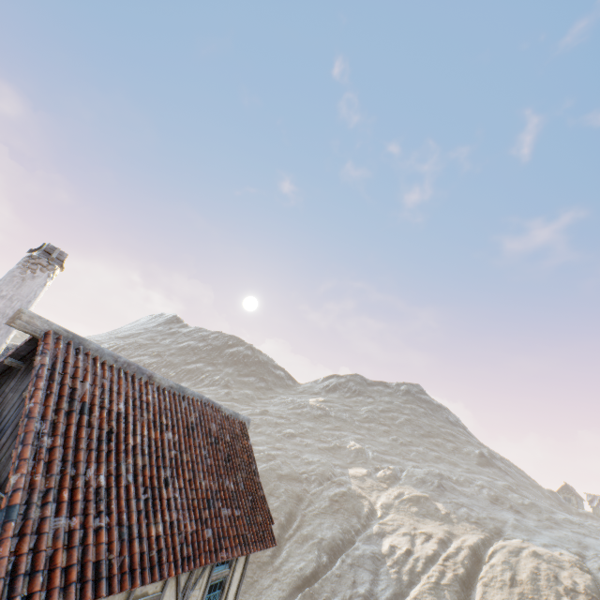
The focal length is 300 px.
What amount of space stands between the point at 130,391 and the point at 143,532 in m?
2.65

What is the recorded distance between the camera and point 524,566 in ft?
93.8

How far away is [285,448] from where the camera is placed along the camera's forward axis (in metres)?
53.1

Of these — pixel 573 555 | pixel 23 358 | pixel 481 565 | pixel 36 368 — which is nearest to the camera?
pixel 36 368

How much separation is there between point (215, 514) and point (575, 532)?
62.4 meters

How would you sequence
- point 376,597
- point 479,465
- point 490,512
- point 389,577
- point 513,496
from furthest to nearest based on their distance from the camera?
point 479,465, point 513,496, point 490,512, point 389,577, point 376,597

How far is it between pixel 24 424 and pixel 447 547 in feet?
139

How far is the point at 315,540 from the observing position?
3011 centimetres

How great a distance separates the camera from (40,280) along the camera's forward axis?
7.11 metres

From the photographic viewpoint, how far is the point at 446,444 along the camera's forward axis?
78500 millimetres

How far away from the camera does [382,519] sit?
36.6 metres

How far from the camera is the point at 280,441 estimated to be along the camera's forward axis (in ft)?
187

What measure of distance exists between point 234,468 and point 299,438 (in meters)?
56.3

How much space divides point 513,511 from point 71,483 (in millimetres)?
63139

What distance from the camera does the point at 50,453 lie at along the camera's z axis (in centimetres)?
433

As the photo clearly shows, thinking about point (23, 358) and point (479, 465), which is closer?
point (23, 358)

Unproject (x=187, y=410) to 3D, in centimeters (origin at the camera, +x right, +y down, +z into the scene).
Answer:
(-300, 295, 802)

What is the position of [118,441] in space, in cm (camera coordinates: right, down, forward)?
(-334, 259, 552)

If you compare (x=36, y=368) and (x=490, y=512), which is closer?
(x=36, y=368)

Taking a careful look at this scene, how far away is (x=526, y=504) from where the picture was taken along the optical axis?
50.3m

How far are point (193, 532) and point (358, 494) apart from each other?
42.5m

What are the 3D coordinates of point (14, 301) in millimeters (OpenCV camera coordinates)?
(-6341, 31, 6664)

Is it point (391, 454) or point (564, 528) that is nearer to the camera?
point (564, 528)
